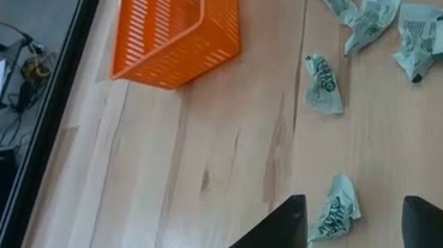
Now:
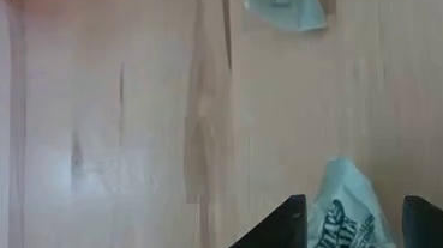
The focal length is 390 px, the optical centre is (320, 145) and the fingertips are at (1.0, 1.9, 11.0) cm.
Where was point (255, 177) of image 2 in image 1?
[299, 188]
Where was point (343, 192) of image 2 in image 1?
[341, 192]
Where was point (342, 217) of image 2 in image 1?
[339, 204]
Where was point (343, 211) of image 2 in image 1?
[340, 201]
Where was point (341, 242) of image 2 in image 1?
[337, 218]
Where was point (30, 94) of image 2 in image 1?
[185, 146]
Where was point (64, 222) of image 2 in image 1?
[193, 213]
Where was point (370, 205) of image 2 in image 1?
[352, 197]
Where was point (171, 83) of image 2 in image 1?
[262, 140]
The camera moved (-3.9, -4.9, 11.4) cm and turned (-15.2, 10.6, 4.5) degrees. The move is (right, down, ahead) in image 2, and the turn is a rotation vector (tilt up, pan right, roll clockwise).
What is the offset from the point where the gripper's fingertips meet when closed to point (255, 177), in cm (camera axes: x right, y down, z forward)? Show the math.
Same point in image 1: (299, 188)
Lens distortion: small
Corrected for the turn = (299, 188) rotated by (15.2, -10.6, -4.5) degrees = (224, 88)
Disparity in y = 88 - 177 = -89 px
Pixels from centre = 88 - 145 = -57 px
Depth = (focal length · move down - pixels from centre · move ahead) / disparity = (390 · (-4.9) - (-57) · 11.4) / (-89) = (-1911 - (-649.8)) / (-89) = -1261.2 / (-89) = 14.2 cm
Right of the camera = (x - centre x) · depth / focal length = (255 - 320) · 14.2 / 390 = -2.4 cm
Down from the camera = (y - centre y) · depth / focal length = (177 - 145) · 14.2 / 390 = 1.2 cm
Offset = (right, down, depth) - fingertips = (-2.4, 1.2, 14.2) - (1.0, 1.9, 11.0) = (-3.4, -0.7, 3.2) cm
Between the fingers? no
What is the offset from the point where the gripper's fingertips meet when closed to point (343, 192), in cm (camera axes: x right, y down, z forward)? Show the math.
Same point in image 1: (341, 192)
Lens distortion: small
Corrected for the turn = (341, 192) rotated by (15.2, -10.6, -4.5) degrees = (268, 89)
Disparity in y = 89 - 192 = -103 px
Pixels from centre = 89 - 145 = -56 px
Depth = (focal length · move down - pixels from centre · move ahead) / disparity = (390 · (-4.9) - (-56) · 11.4) / (-103) = (-1911 - (-638.4)) / (-103) = -1272.6 / (-103) = 12.4 cm
Right of the camera = (x - centre x) · depth / focal length = (343 - 320) · 12.4 / 390 = 0.7 cm
Down from the camera = (y - centre y) · depth / focal length = (192 - 145) · 12.4 / 390 = 1.5 cm
Offset = (right, down, depth) - fingertips = (0.7, 1.5, 12.4) - (1.0, 1.9, 11.0) = (-0.3, -0.4, 1.4) cm
Between the fingers? maybe
